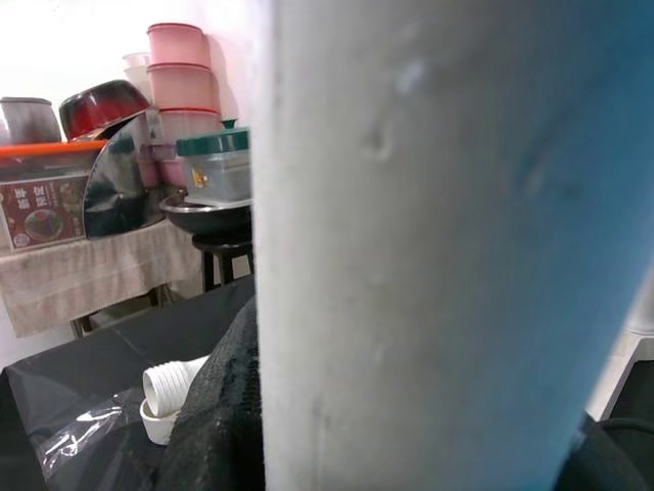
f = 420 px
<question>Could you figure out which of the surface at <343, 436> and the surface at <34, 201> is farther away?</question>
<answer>the surface at <34, 201></answer>
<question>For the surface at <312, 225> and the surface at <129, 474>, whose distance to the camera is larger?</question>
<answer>the surface at <129, 474></answer>
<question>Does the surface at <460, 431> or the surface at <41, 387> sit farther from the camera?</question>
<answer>the surface at <41, 387></answer>
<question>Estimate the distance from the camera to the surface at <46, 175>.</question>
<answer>38.4 in</answer>
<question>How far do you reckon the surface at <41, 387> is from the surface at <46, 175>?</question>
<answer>26.0 in</answer>
